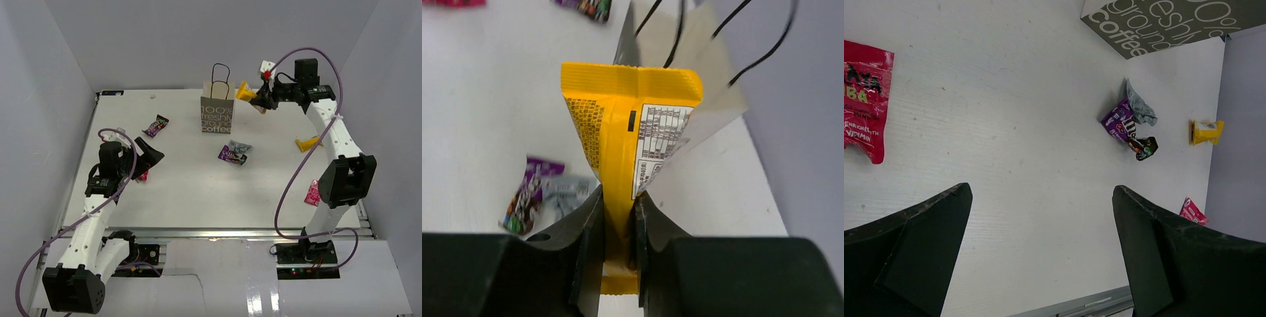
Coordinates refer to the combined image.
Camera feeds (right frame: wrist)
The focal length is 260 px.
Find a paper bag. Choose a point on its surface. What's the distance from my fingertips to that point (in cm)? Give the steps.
Where the fingertips would meet: at (1040, 190), depth ≈ 14.9 cm
Paper bag: at (1161, 22), depth ≈ 36.2 cm
Ahead = object depth − fingertip depth = 36.2 − 14.9 = 21.3 cm
Right of the fingertips ≈ 16.2 cm
Down from the fingertips ≈ -21.2 cm
Distance = √(ahead² + right² + down²) = √(21.3² + 16.2² + (-21.2)²) = 34.1 cm
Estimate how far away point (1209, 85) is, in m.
0.708
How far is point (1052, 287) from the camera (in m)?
0.382
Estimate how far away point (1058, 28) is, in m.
0.367
